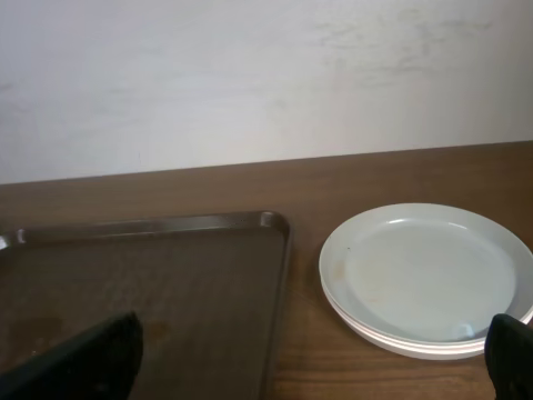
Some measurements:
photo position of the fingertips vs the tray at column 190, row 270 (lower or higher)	Lower
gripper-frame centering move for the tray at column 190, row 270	Left: 13.3 centimeters, down: 16.0 centimeters
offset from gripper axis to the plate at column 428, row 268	Right: 10.8 centimeters, down: 13.0 centimeters
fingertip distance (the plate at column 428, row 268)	27.1 centimeters
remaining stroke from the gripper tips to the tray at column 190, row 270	24.7 centimeters
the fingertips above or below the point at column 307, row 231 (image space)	Below
